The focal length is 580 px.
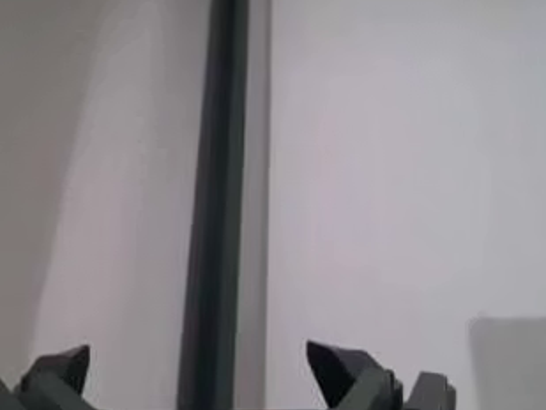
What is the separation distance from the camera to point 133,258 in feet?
3.820

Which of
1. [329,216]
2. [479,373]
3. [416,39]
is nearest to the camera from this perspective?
[479,373]

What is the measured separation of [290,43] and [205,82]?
8.71 inches

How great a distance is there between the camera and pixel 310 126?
1281 millimetres

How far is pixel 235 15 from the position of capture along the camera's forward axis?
4.727 feet

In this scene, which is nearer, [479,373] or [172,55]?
[479,373]

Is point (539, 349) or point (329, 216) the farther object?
point (329, 216)

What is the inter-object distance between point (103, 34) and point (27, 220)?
1.809 ft

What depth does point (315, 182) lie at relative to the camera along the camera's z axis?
1216mm

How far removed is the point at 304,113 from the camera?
1.299 metres

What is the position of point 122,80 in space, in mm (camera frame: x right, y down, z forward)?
(-371, -307, 1402)

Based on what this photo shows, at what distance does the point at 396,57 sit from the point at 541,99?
11.56 inches

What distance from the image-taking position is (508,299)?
41.45 inches

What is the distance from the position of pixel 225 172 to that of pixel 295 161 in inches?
5.87

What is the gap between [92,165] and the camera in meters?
1.291

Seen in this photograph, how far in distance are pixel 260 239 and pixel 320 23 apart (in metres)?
0.565

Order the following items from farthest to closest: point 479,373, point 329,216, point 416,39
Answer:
point 416,39 → point 329,216 → point 479,373

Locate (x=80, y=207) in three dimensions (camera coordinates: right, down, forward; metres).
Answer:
(-0.427, 0.005, 1.243)

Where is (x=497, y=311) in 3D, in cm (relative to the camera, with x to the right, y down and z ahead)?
(36.9, 18.0, 104.5)

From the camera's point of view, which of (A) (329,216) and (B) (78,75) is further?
(B) (78,75)

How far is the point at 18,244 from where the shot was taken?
1220mm

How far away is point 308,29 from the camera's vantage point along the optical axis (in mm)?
1415

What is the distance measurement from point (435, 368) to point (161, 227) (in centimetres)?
57.2
